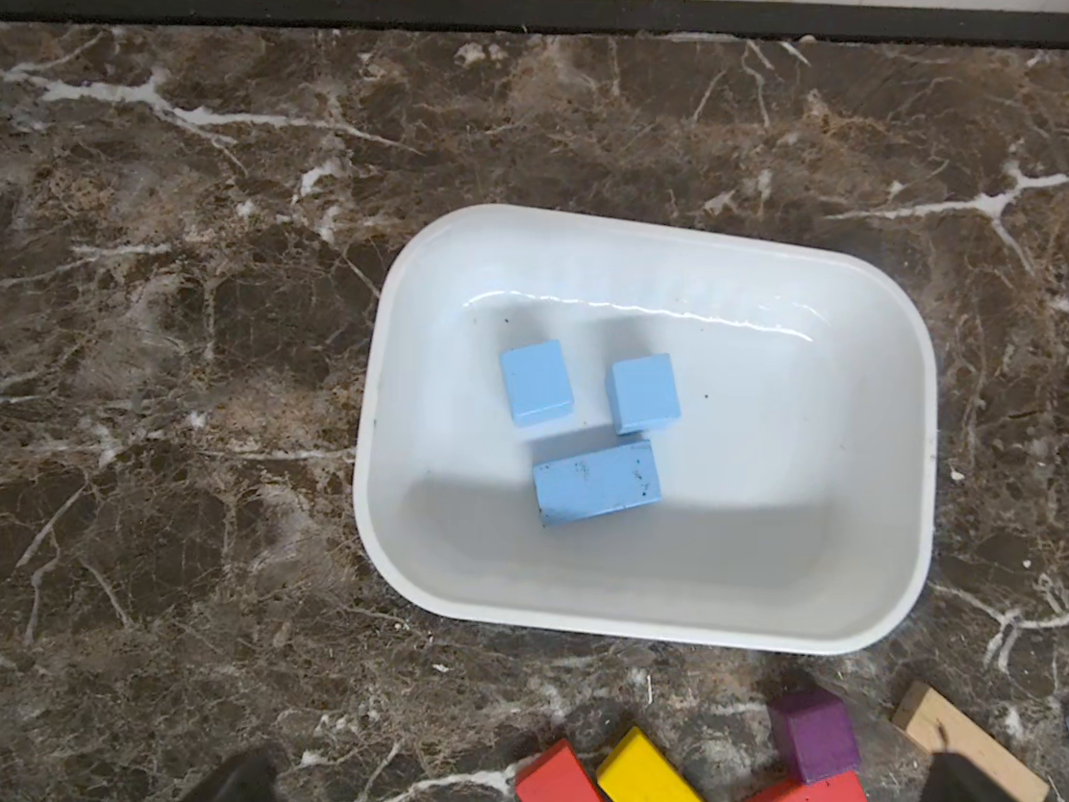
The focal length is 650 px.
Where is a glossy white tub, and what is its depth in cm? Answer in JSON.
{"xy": [800, 467], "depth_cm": 34.1}
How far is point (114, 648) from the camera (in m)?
0.303
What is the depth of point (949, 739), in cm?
31.7
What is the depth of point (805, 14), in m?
0.398
